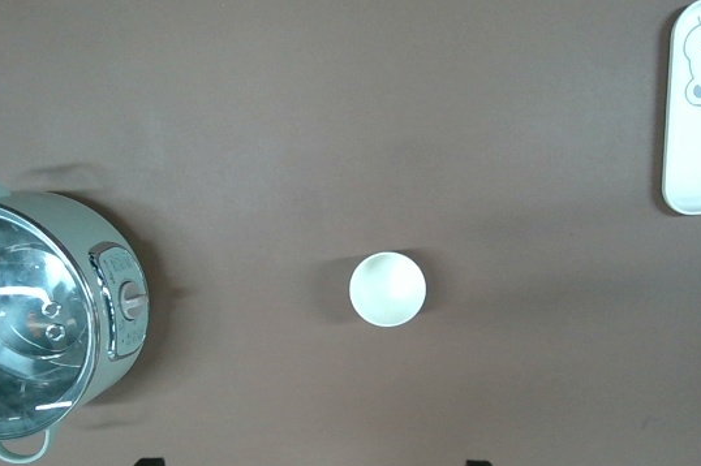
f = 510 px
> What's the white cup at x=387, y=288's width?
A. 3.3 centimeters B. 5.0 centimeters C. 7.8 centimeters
C.
